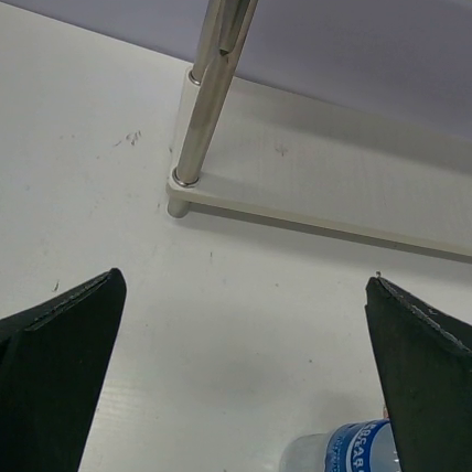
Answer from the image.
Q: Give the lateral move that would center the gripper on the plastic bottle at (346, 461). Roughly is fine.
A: Right 0.07 m.
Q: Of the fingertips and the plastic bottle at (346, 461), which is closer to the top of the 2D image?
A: The fingertips.
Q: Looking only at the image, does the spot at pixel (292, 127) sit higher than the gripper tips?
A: Yes.
